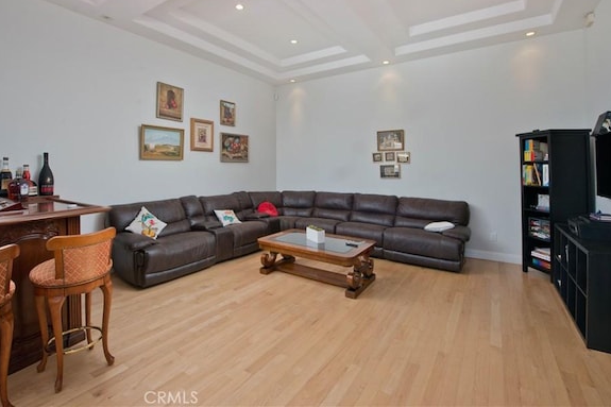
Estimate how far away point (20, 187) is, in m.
2.820
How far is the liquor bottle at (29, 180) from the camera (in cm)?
298.7
